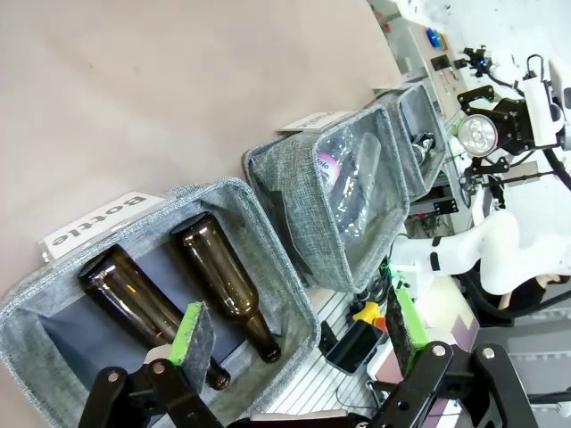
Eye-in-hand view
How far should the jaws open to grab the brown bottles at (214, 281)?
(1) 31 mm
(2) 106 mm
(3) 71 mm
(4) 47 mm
4
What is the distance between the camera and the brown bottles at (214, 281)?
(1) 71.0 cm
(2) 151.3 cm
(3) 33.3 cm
3
